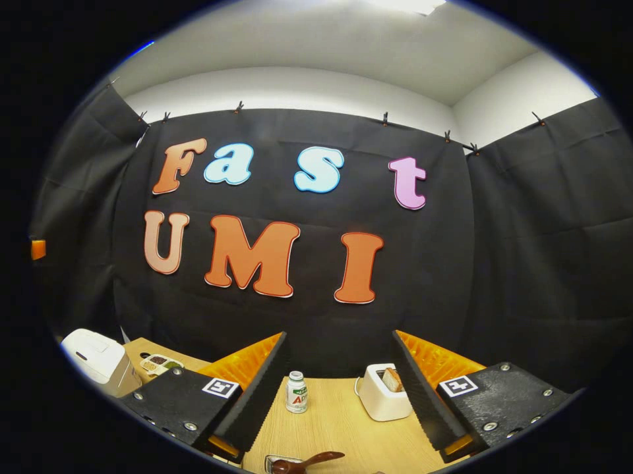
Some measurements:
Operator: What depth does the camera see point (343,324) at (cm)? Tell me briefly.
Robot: The camera sees point (343,324) at a depth of 77.0 centimeters.
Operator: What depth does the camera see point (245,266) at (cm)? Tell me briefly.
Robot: The camera sees point (245,266) at a depth of 78.6 centimeters.
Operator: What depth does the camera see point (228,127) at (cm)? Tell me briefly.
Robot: The camera sees point (228,127) at a depth of 89.0 centimeters.
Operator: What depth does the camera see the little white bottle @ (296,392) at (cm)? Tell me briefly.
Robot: The camera sees the little white bottle @ (296,392) at a depth of 41.6 centimeters.
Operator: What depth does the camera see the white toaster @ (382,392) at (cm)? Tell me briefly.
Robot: The camera sees the white toaster @ (382,392) at a depth of 38.0 centimeters.
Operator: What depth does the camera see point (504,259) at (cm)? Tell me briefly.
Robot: The camera sees point (504,259) at a depth of 67.8 centimeters.
